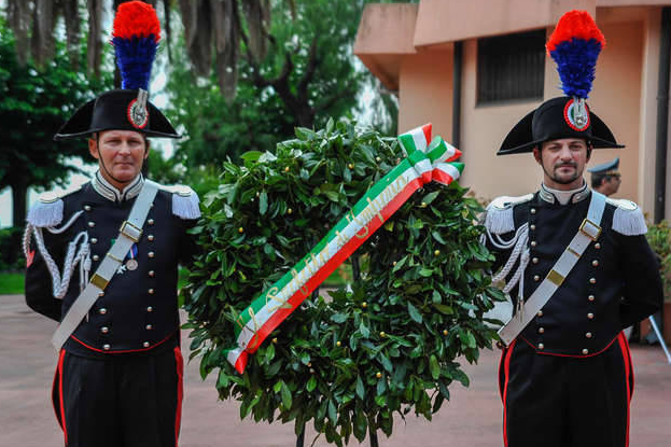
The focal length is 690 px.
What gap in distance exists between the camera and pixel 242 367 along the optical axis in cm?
303

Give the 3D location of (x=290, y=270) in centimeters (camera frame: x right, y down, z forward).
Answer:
(-20, 21, 312)

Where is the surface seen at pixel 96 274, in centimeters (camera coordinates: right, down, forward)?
(-105, 22, 303)

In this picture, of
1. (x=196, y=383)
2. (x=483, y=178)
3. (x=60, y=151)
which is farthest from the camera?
(x=60, y=151)

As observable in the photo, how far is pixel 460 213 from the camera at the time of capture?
315cm

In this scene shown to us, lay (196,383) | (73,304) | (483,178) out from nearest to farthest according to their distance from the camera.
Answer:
(73,304) → (196,383) → (483,178)

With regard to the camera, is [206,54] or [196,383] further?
[206,54]

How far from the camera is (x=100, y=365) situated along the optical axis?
2.98 m

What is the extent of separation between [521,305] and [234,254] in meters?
1.33

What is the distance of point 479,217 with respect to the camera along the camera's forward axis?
3.42 metres

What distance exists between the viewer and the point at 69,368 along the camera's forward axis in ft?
9.97

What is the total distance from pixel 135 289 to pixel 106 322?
186mm

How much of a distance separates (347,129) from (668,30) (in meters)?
7.39

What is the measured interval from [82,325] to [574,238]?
2223mm

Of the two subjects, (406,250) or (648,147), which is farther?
(648,147)

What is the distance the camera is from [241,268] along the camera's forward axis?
311 centimetres

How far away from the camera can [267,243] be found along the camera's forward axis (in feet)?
10.2

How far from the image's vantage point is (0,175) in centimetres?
2272

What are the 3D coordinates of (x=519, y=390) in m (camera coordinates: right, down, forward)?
(0.83, 0.75, 3.12)

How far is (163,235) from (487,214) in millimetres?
1546

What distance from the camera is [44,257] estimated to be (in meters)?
3.09

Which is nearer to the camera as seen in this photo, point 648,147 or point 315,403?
point 315,403

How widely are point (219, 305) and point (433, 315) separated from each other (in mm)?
973
